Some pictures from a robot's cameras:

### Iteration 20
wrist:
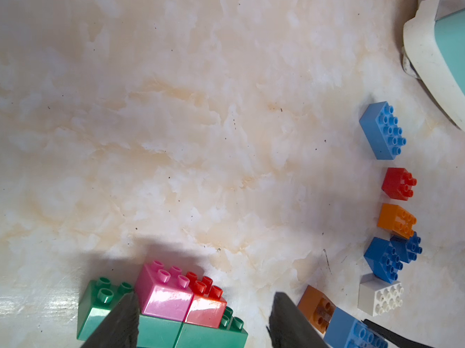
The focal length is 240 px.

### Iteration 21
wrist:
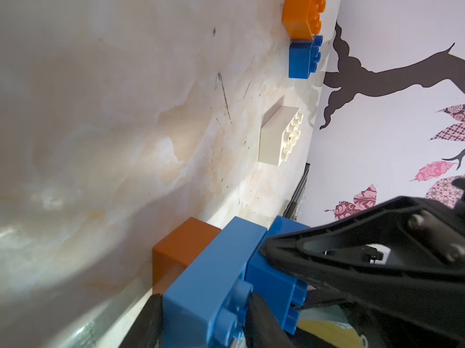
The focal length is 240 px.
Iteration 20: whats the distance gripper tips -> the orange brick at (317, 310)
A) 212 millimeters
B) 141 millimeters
A
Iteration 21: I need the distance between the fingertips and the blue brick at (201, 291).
19 millimeters
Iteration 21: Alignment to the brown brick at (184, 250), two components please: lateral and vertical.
left 8 millimeters and up 16 millimeters
